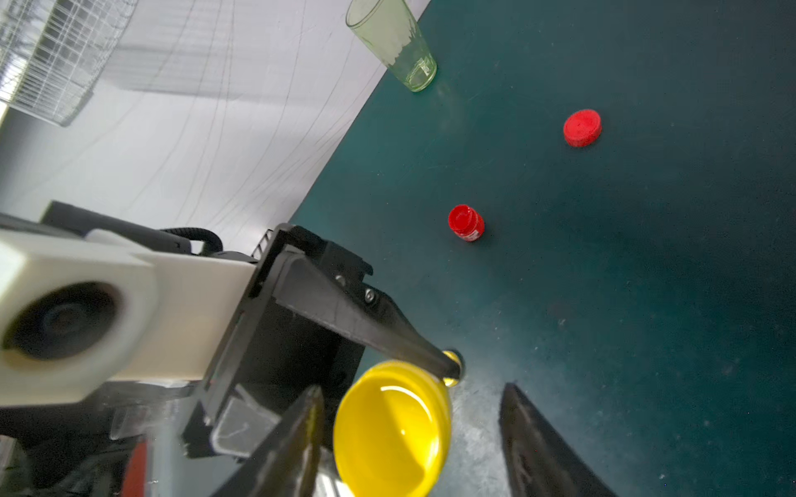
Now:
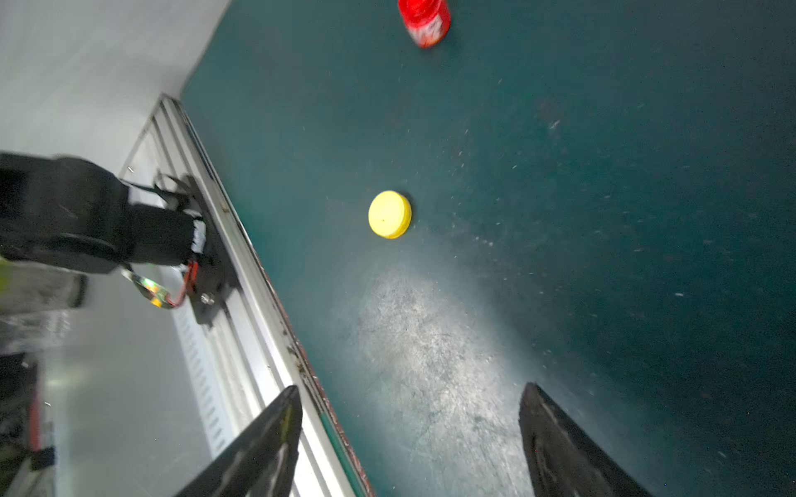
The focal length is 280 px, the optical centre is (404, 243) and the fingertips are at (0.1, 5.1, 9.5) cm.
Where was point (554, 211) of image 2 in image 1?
[566, 390]
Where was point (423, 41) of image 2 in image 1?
[465, 239]
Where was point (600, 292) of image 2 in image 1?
[605, 463]
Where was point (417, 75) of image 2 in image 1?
[461, 260]
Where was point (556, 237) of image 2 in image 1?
[569, 411]
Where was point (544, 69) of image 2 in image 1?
[553, 277]
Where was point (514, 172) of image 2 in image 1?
[536, 353]
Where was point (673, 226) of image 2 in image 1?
[653, 420]
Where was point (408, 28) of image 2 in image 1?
[455, 234]
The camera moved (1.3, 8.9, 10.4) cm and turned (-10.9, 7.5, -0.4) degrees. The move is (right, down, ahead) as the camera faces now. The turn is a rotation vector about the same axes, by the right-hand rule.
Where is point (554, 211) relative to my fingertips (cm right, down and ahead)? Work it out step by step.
Same point in image 1: (566, 390)
Lens distortion: small, but non-square pixels can throw off triangulation
Depth ~ 17.4 cm
Right of the camera ~ 9.3 cm
Down from the camera ~ -1.8 cm
From the fingertips = (right, down, depth) - fingertips = (9.3, -1.8, 17.4) - (0.1, 5.1, 9.5) = (9.2, -6.9, 7.9) cm
If I closed now, would that point be between the fingertips? no
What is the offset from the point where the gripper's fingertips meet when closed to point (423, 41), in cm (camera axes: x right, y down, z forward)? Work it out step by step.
Same point in image 1: (465, 239)
Lens distortion: small, but non-square pixels can throw off triangulation
Depth ~ 23.3 cm
Right of the camera ~ 1.5 cm
Down from the camera ~ -15.7 cm
From the fingertips = (right, down, depth) - fingertips = (1.5, -15.7, 23.3) - (0.1, 5.1, 9.5) = (1.4, -20.8, 13.8) cm
If I closed now, would that point be between the fingertips? no
